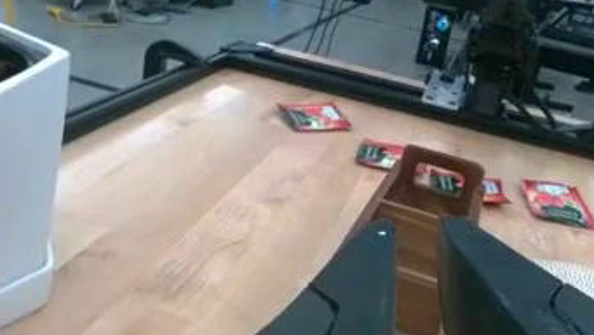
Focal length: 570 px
Checking: how far is the surface at (270, 220) from my camera right now?
0.456 metres.

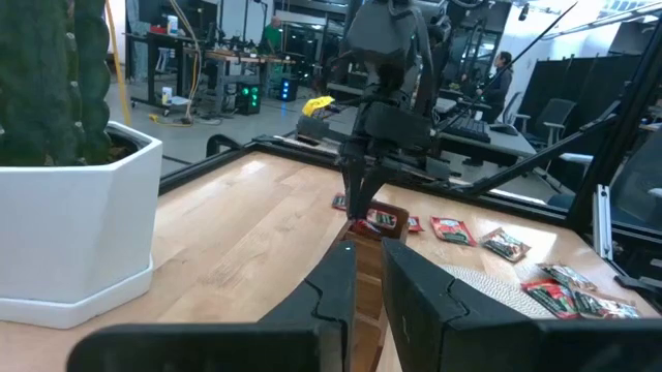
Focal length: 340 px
Checking: how far is the surface at (411, 206) from my camera right now?
0.652 metres.

